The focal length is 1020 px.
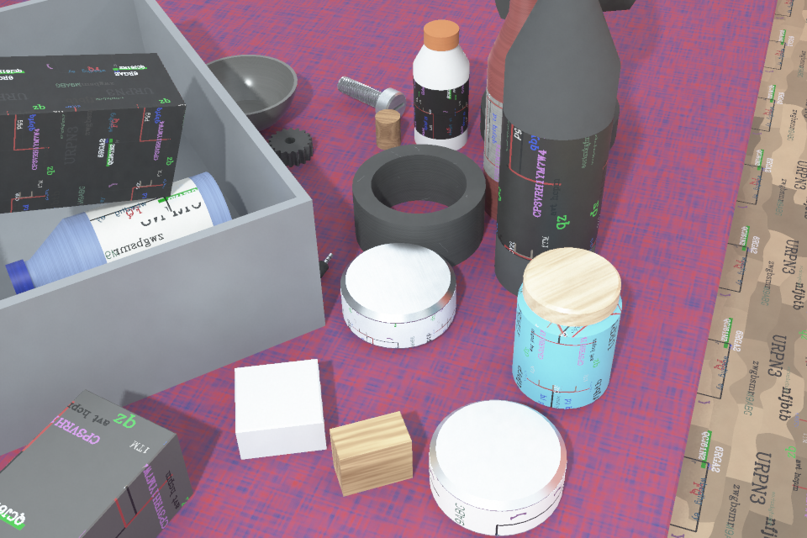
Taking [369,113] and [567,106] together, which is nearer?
[567,106]

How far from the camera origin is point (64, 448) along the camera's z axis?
1.971ft

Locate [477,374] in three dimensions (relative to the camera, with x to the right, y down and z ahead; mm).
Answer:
(53, 75, 719)

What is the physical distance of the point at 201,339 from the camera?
70.3cm

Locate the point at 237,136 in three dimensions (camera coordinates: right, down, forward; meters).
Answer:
(-0.125, -0.100, 0.765)

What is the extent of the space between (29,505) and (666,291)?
474 millimetres

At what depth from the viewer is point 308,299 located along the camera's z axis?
73.2 centimetres

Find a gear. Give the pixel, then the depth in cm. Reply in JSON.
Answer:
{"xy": [292, 146], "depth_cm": 90.1}

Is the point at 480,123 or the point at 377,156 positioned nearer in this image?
the point at 377,156

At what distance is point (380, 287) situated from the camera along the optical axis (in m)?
0.74

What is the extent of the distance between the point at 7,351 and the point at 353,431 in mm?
219

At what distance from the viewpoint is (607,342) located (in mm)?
655

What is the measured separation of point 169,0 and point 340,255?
1.580 ft

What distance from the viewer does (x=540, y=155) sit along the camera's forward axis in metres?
0.68

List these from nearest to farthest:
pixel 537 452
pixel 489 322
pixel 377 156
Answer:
pixel 537 452 < pixel 489 322 < pixel 377 156

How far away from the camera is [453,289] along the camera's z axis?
73.8cm

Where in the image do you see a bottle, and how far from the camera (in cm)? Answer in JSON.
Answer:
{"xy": [441, 87], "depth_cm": 86.8}

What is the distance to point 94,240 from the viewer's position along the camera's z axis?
2.411 ft

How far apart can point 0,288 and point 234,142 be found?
216mm
